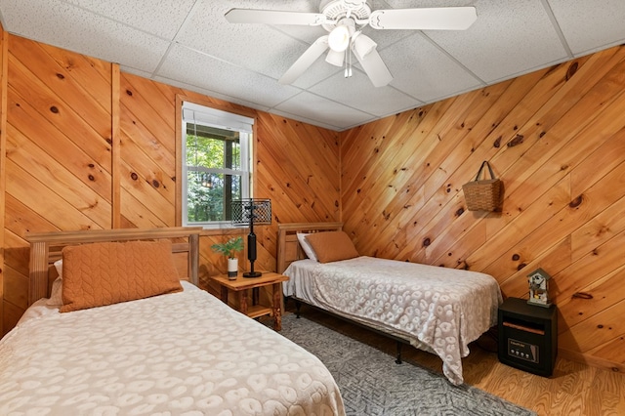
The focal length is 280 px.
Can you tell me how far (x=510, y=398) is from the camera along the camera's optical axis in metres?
1.77

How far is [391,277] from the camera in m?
2.45

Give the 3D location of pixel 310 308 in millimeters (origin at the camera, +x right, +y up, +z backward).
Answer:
(-30, -1236, -3484)

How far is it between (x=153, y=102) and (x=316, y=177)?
2027mm

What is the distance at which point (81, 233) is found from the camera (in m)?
2.01

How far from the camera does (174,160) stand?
2670mm

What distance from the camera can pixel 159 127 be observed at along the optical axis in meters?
2.59

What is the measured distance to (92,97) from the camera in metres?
2.19

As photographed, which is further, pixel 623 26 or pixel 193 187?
pixel 193 187

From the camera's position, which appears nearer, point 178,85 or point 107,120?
point 107,120

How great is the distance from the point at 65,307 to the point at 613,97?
154 inches

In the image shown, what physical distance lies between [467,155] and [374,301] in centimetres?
170

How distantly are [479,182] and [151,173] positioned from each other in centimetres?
297

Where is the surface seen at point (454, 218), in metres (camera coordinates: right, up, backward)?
(1.44, -0.10, -2.87)

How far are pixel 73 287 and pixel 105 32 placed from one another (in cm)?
164

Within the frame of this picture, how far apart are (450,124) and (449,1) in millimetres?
1519

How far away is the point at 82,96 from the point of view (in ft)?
7.06

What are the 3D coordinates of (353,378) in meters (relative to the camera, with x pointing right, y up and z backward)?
(0.29, -1.21, -2.01)

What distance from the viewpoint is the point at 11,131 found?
1.88m

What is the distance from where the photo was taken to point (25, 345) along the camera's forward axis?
121 cm

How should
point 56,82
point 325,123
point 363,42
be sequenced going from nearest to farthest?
point 363,42 → point 56,82 → point 325,123

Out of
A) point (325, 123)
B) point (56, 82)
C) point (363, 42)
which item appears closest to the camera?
point (363, 42)

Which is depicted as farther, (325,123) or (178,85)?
(325,123)
